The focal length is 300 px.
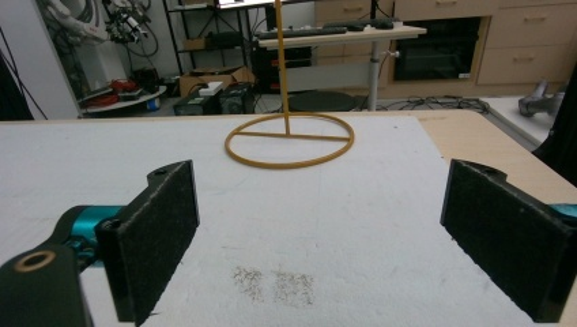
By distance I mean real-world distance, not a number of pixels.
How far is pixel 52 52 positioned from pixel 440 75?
2879mm

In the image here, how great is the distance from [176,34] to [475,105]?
2.887 metres

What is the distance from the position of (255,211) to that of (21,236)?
189mm

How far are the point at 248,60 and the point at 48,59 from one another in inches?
64.05

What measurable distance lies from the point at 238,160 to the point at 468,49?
8.764 feet

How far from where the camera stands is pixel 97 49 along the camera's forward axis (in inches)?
99.19

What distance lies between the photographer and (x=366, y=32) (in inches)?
57.17

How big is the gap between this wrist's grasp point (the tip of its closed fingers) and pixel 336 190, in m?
0.153

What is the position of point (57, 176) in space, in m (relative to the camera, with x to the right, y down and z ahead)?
(-0.256, 0.015, 0.326)

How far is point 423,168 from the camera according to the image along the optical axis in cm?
28.2

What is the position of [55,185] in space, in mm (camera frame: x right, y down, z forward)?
(-244, 24, 307)

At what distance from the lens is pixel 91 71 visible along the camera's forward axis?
8.467 ft

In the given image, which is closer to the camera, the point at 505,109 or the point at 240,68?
the point at 505,109

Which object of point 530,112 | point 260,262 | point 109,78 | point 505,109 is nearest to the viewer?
point 260,262

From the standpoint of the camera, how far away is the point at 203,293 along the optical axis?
0.175 m

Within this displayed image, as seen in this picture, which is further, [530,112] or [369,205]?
[530,112]

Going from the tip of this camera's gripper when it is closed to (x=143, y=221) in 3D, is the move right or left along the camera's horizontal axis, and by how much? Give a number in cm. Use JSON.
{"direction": "left", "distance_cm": 4.2}

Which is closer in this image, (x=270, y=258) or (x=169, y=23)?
(x=270, y=258)

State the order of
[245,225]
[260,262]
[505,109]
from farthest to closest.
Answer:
[505,109] > [245,225] > [260,262]

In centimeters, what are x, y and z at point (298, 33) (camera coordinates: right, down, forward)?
(5.3, -65.2, 148.6)

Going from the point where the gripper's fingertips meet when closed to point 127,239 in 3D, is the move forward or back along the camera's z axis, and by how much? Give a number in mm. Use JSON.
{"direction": "back", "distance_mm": 51}

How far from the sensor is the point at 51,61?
6.290 feet

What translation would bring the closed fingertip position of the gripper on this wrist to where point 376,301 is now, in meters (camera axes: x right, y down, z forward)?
(0.040, 0.070, 0.050)

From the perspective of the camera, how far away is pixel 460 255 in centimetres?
18.6

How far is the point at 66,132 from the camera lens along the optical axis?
457mm

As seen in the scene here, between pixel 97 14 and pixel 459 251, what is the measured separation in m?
3.076

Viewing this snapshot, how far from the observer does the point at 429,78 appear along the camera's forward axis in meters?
2.493
